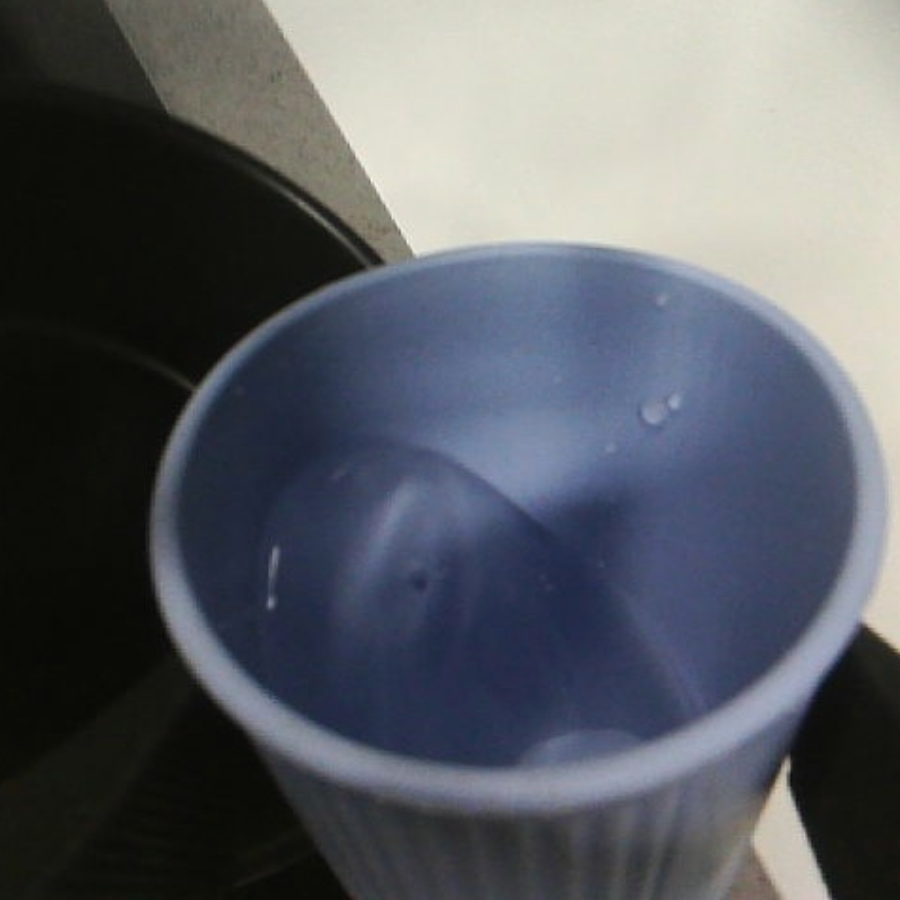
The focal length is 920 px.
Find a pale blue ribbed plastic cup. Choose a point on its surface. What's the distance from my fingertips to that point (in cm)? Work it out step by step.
Where the fingertips would meet: pixel (532, 677), depth ≈ 11.7 cm
Pale blue ribbed plastic cup: pixel (581, 522), depth ≈ 16.3 cm
Ahead = object depth - fingertip depth = 16.3 - 11.7 = 4.6 cm
Right of the fingertips ≈ 0.9 cm
Down from the fingertips ≈ -1.5 cm
Distance = sqrt(ahead^2 + right^2 + down^2) = sqrt(4.6^2 + 0.9^2 + (-1.5)^2) = 4.9 cm
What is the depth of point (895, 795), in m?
0.09
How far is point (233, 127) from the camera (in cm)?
44.8
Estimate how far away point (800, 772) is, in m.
0.11
